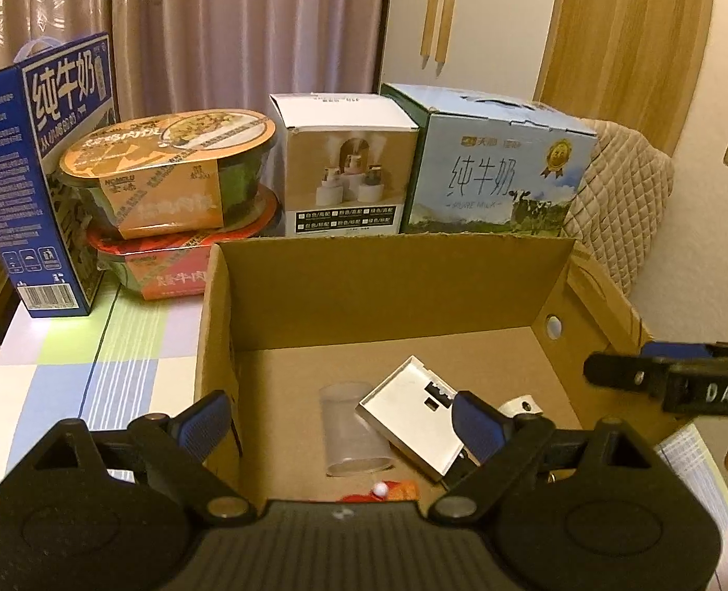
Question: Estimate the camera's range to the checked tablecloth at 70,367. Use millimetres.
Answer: 304 millimetres

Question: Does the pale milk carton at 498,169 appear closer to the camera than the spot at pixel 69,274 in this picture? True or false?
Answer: false

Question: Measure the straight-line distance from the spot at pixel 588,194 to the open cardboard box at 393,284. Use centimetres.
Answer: 51.2 centimetres

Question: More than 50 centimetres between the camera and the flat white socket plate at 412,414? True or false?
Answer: false

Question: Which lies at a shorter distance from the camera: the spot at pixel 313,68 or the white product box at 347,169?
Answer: the white product box at 347,169

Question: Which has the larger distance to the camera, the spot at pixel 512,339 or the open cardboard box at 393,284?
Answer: the spot at pixel 512,339

